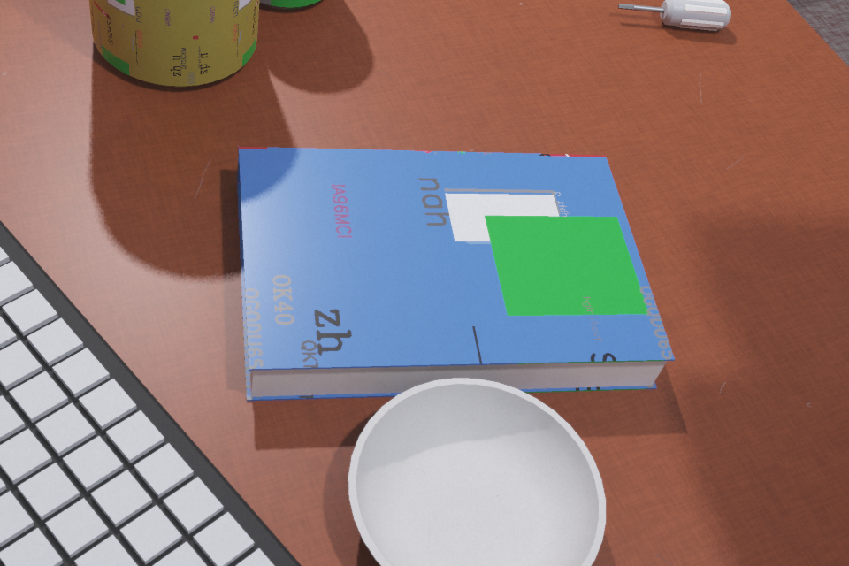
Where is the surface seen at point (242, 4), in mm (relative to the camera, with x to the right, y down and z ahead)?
(-93, -143, 540)

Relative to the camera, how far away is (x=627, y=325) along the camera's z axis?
48.2 centimetres

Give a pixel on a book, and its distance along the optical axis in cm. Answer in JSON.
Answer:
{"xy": [439, 274], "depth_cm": 48.1}

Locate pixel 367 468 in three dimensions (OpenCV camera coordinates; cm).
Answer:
(-2.3, 7.5, 42.4)

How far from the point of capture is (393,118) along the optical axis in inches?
22.76

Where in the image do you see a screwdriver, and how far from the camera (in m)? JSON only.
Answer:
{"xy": [690, 13], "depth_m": 0.665}

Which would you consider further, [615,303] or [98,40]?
[98,40]

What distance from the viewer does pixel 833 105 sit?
654 mm

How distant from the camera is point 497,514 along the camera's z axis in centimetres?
43.4

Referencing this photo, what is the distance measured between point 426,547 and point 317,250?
0.143m

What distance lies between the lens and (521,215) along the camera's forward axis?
1.686 feet

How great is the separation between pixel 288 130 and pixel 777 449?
293 mm

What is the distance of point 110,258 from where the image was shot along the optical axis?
48.6 centimetres

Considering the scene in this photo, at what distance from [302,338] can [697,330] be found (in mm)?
201

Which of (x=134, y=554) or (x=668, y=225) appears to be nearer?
(x=134, y=554)

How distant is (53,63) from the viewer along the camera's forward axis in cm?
55.9

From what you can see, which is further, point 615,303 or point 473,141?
point 473,141

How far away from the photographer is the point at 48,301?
0.449 m

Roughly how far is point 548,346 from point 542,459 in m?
0.051
